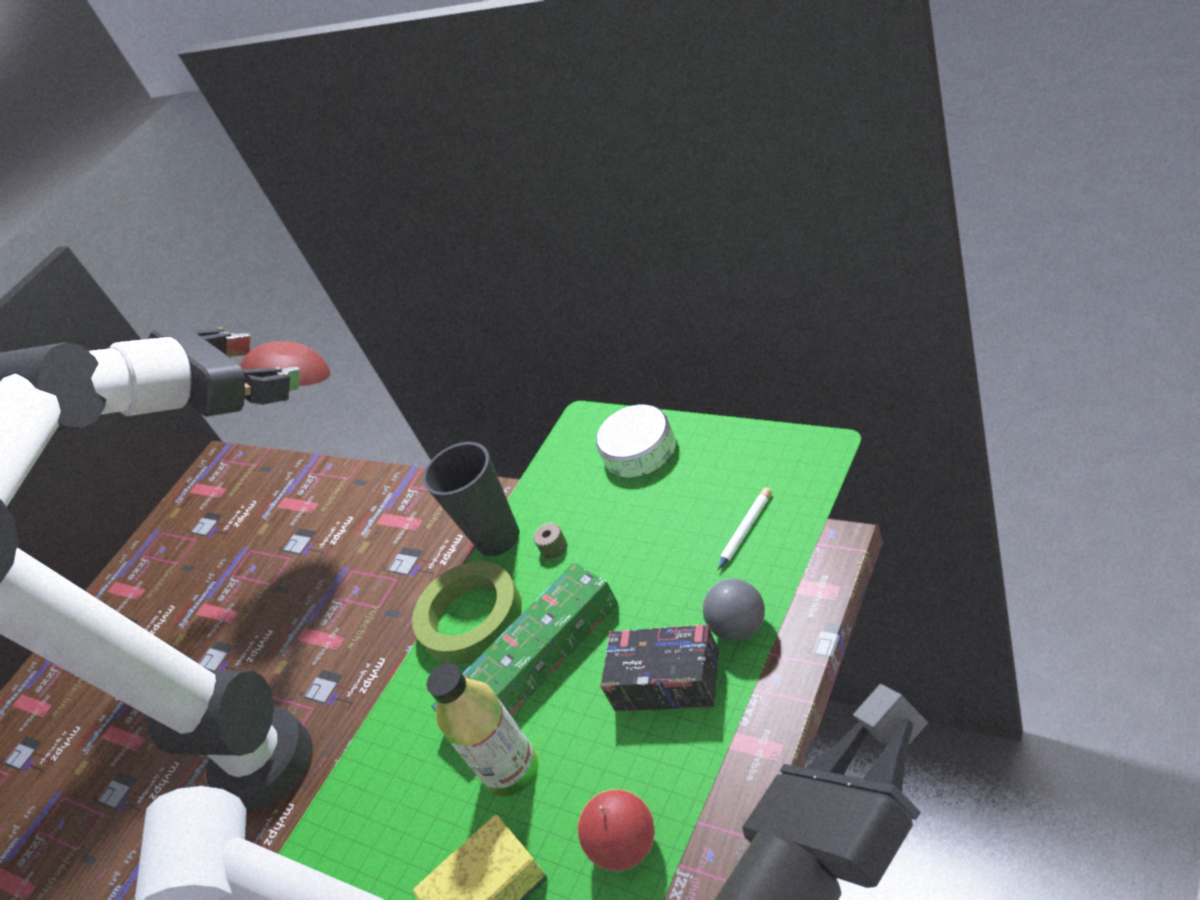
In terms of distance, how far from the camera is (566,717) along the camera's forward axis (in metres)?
1.000

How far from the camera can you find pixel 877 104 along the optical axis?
3.510ft

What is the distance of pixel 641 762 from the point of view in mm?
942

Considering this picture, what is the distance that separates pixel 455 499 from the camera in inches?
43.35

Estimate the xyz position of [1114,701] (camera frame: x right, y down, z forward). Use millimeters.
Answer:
(862, 421, 1824)

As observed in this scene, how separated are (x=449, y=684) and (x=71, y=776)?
543 mm

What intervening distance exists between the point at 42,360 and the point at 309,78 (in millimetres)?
601

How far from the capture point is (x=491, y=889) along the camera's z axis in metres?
0.862

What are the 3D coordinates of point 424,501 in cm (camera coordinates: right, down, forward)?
(-20.6, 6.1, 128.1)

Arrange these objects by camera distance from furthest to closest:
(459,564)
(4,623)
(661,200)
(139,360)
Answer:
1. (661,200)
2. (459,564)
3. (139,360)
4. (4,623)

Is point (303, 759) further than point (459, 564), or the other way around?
point (459, 564)

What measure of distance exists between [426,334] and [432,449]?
1.015 ft

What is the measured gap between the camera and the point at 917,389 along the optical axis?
1330 mm

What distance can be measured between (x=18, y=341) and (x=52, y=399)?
40.8cm

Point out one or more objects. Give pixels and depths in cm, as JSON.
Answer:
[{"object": "ball", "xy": [733, 609], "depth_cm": 95.9}, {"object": "bowl", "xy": [289, 359], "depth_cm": 111.8}]

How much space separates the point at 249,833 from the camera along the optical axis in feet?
3.369

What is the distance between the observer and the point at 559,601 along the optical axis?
105.2 cm

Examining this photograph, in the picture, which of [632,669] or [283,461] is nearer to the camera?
[632,669]
